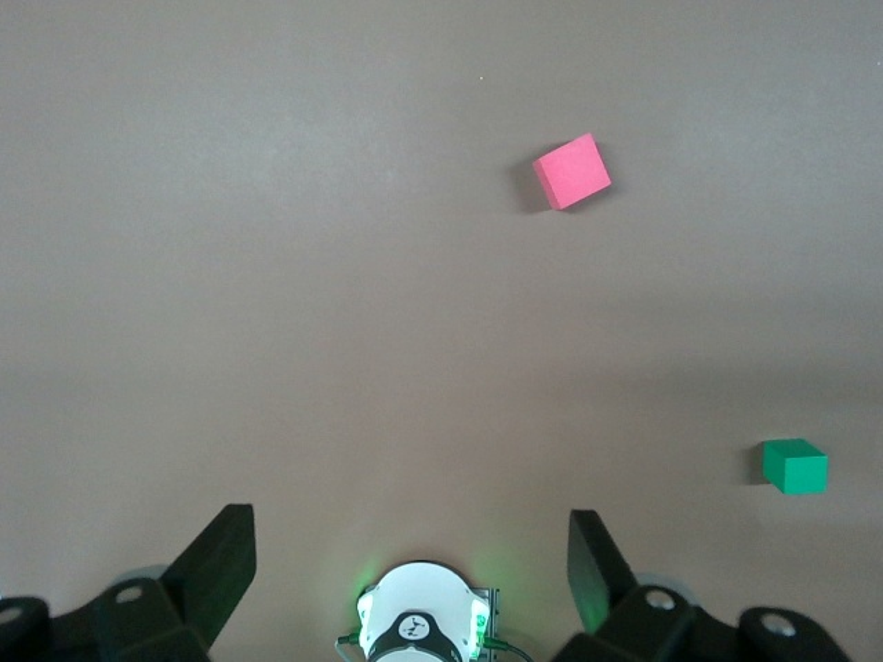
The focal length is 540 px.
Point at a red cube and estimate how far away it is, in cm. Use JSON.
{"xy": [573, 173], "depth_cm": 56.8}
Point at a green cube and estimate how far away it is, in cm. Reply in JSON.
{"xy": [794, 465], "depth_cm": 64.3}
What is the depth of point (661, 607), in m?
0.102
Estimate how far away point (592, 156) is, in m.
0.563
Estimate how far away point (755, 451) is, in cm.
69.3
